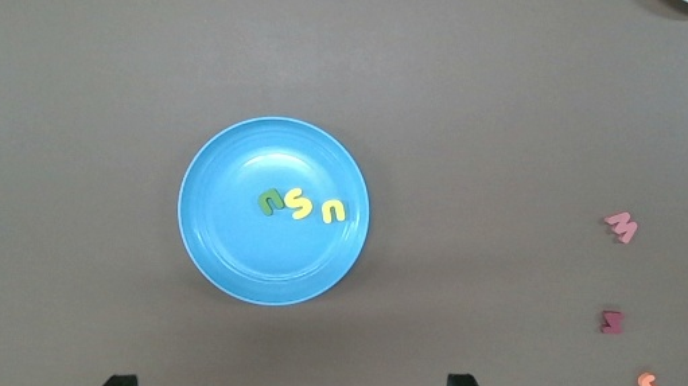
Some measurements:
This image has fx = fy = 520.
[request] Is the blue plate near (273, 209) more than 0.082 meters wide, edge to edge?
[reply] Yes.
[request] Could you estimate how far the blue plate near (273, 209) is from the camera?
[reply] Estimated at 0.556 meters.
